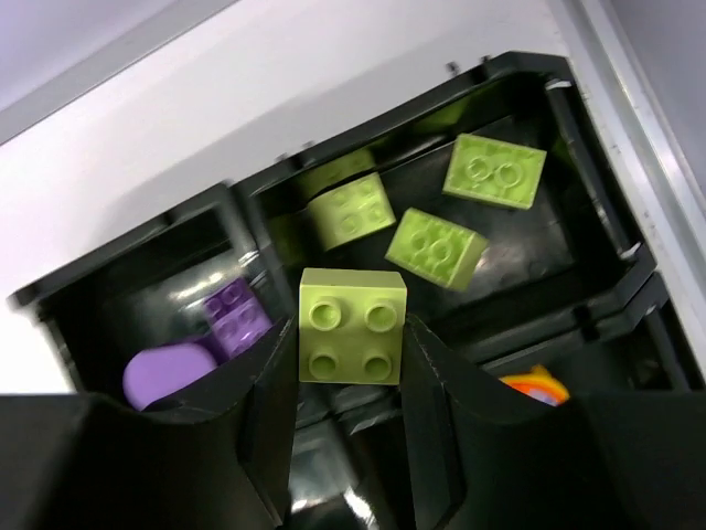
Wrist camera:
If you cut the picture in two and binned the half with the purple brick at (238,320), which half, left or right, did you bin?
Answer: left
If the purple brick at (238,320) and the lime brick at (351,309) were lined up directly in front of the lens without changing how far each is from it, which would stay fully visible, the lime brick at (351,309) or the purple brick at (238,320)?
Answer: the lime brick
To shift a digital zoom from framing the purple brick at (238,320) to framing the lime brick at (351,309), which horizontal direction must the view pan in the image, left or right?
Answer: right
